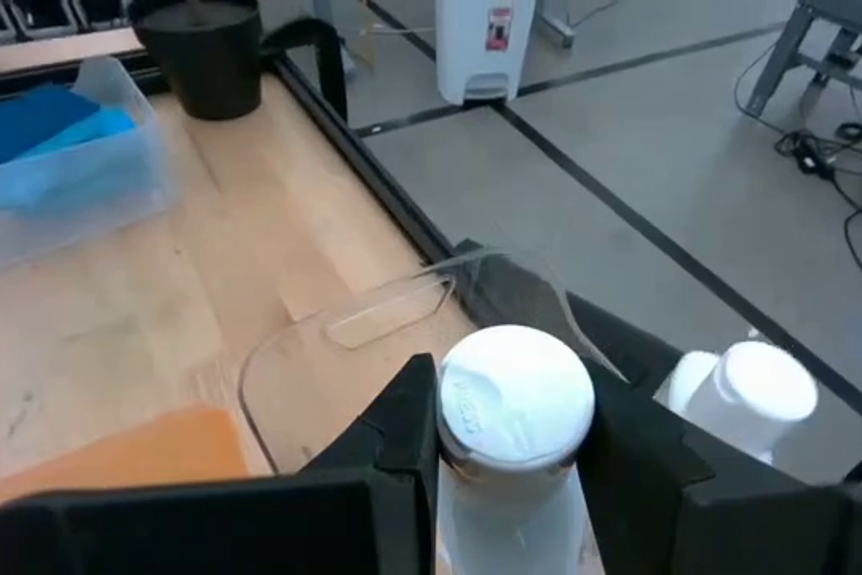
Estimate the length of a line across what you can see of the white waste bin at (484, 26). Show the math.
Real size ~ 35.5 cm
Edge pixels: (438, 52), (524, 52)
Size in pixels = 524 - 438 = 86 px
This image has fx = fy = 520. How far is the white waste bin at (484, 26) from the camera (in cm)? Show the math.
Distance from the camera = focal length * real size / size in pixels = 520 * 35.5 / 86 = 214.7 cm
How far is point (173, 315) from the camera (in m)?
0.372
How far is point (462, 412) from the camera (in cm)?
8.2
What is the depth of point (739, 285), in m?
1.614
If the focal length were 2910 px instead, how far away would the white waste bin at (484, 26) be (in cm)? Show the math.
Distance from the camera = focal length * real size / size in pixels = 2910 * 35.5 / 86 = 1201.2 cm
